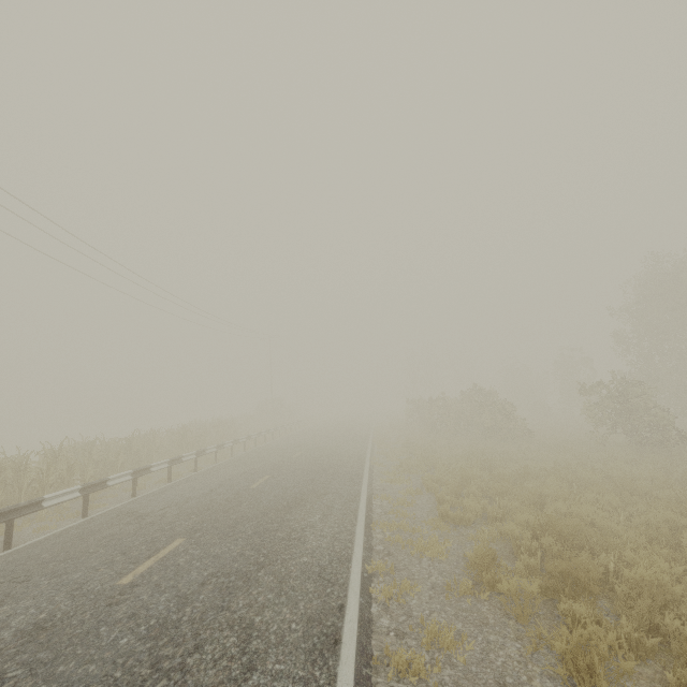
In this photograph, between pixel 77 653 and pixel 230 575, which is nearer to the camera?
pixel 77 653

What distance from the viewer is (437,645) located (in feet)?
13.7

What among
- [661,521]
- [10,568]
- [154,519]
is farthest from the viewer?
[154,519]

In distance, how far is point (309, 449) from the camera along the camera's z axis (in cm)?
1941

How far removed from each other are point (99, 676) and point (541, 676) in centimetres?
463

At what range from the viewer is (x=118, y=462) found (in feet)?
43.3

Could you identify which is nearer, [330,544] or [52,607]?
[52,607]

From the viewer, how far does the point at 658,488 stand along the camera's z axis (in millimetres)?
9594

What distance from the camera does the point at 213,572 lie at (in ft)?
18.5

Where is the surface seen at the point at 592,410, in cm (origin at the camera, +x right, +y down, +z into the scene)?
(1186, 320, 1639)

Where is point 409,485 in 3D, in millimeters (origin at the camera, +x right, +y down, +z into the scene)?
(2254, 4856, 11727)

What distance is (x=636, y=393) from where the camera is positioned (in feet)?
54.4

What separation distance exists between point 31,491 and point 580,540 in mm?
14335

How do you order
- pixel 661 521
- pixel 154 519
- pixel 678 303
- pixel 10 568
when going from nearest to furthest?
1. pixel 10 568
2. pixel 661 521
3. pixel 154 519
4. pixel 678 303

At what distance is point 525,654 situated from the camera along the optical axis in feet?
13.1

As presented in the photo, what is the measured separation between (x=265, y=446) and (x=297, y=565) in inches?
682

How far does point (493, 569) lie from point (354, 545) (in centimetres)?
254

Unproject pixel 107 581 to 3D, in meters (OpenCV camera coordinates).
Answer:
(-3.75, 3.78, 5.46)

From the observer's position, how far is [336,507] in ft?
29.7

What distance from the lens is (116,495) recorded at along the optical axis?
11.8 meters

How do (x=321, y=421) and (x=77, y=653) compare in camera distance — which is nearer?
(x=77, y=653)

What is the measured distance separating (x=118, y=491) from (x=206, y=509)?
5.98 metres
